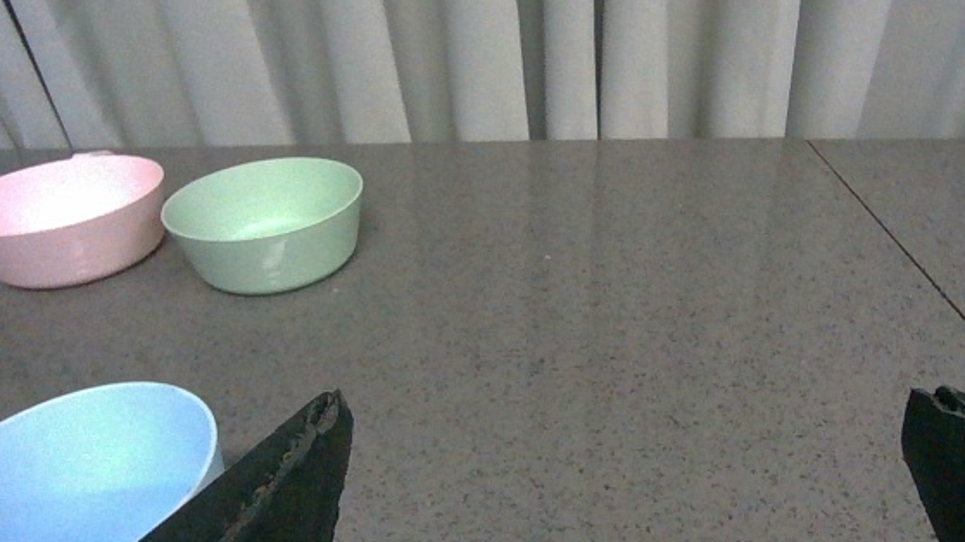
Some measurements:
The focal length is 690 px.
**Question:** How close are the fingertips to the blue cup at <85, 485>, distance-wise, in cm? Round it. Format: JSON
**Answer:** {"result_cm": 22}

